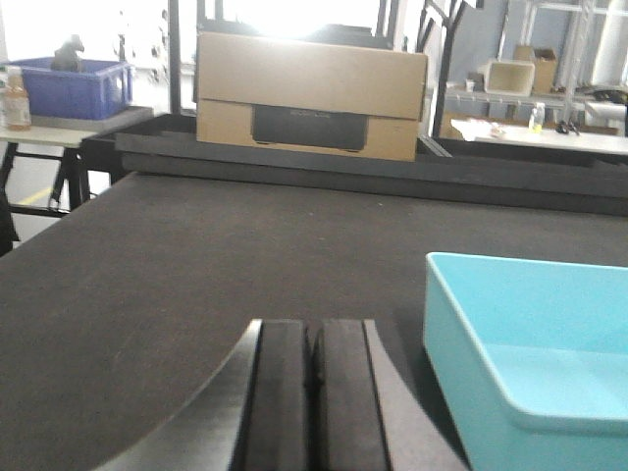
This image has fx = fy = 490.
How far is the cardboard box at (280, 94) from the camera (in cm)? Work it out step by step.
Physical size ≈ 45.4 cm
Edge pixels: (198, 86), (422, 108)
Size in the image = sqrt((422 - 198)^2 + (108 - 86)^2) = 225 px
Depth = focal length * physical size / size in the image = 490 * 45.4 / 225 = 98.9 cm
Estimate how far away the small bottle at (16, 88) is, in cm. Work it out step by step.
Physical size ≈ 17.8 cm
Edge pixels: (15, 66), (18, 129)
Size in the image = sqrt((18 - 15)^2 + (129 - 66)^2) = 63 px
Depth = focal length * physical size / size in the image = 490 * 17.8 / 63 = 138.4 cm
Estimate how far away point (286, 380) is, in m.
0.09
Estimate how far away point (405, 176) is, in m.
1.00
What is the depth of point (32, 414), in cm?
38.7
